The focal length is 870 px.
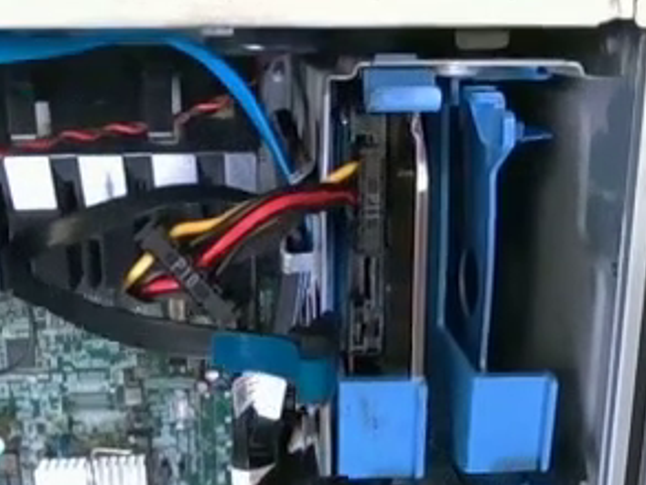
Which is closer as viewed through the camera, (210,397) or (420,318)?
(420,318)

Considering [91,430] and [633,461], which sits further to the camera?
[91,430]

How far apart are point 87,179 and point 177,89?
1.53 inches

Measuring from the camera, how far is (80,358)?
13.73 inches

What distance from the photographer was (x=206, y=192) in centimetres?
23.0

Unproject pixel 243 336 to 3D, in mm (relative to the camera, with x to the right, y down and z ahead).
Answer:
(-15, 18, 169)

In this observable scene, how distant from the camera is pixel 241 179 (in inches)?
10.03

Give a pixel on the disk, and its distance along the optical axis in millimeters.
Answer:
(397, 243), 209 millimeters

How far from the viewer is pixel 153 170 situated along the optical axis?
0.253 metres

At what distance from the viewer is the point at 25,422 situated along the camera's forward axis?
1.160ft

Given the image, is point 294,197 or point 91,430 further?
point 91,430

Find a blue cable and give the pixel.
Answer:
[49, 45]

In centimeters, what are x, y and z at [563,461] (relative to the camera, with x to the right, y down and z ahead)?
(6.6, 6.0, 23.7)

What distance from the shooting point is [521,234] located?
271 mm

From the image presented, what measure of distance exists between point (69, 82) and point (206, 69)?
37 mm

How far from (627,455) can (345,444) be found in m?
0.070

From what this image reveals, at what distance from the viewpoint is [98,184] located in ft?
0.829

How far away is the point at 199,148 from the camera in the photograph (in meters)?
0.248

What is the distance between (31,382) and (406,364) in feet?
0.633
